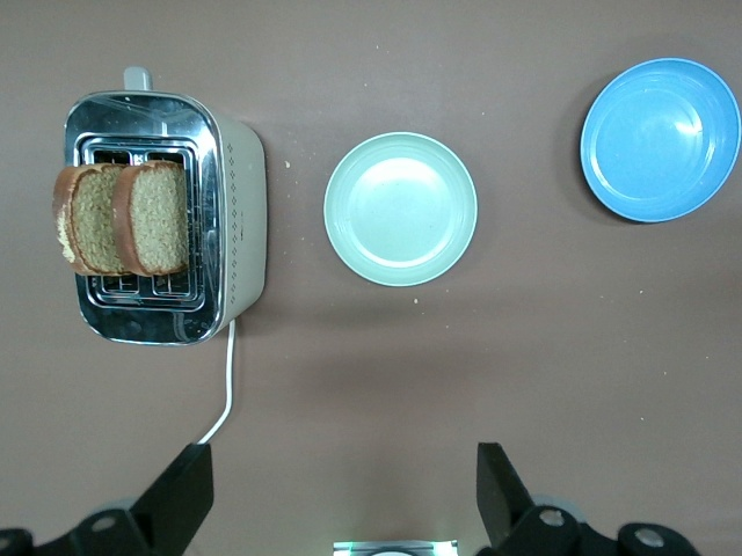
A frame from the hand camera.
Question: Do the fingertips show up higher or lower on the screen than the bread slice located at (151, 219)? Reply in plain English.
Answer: In the picture, the fingertips appear lower than the bread slice located at (151, 219).

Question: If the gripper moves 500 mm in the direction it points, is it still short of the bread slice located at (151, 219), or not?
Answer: No.

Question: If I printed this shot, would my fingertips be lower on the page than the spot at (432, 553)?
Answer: No.

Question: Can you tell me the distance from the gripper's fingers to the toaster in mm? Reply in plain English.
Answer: Something like 392 mm.

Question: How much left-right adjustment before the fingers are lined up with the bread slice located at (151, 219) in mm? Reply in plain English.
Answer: 195 mm left.

